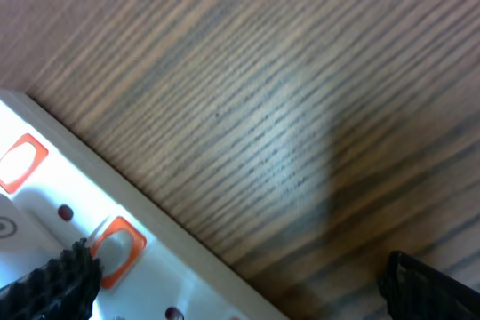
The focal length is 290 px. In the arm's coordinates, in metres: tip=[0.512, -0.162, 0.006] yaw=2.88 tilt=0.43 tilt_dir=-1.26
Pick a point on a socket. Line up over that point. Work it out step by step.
Socket: at (44, 223)
Spot straight below the gripper: (255, 245)
Error right in the picture ≈ -0.075 m
Error up in the picture ≈ 0.009 m
Picture right, in the arm's axes = (cos(yaw), sin(yaw)) = (cos(2.88), sin(2.88)) = (-0.966, 0.259)
Picture up, in the arm's axes = (-sin(yaw), cos(yaw)) = (-0.259, -0.966)
Move = error right · picture right + error up · picture up = -0.075 · (-0.966, 0.259) + 0.009 · (-0.259, -0.966) = (0.070, -0.028) m
Goal = tip + move = (0.512, -0.162) + (0.070, -0.028) = (0.582, -0.190) m
Distance to move = √(0.070² + (-0.028)²) = 0.075 m
Lined up already (within 0.02 m)? 0.075 ≥ 0.02, so no
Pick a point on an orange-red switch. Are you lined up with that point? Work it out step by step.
Orange-red switch: at (116, 249)
Spot straight below the gripper: (255, 245)
Error right in the picture ≈ -0.044 m
Error up in the picture ≈ 0.003 m
Picture right, in the arm's axes = (cos(yaw), sin(yaw)) = (cos(2.88), sin(2.88)) = (-0.966, 0.259)
Picture up, in the arm's axes = (-sin(yaw), cos(yaw)) = (-0.259, -0.966)
Move = error right · picture right + error up · picture up = -0.044 · (-0.966, 0.259) + 0.003 · (-0.259, -0.966) = (0.042, -0.014) m
Goal = tip + move = (0.512, -0.162) + (0.042, -0.014) = (0.554, -0.176) m
Distance to move = √(0.042² + (-0.014)²) = 0.044 m
Lined up (within 0.02 m)? 0.044 ≥ 0.02, so no
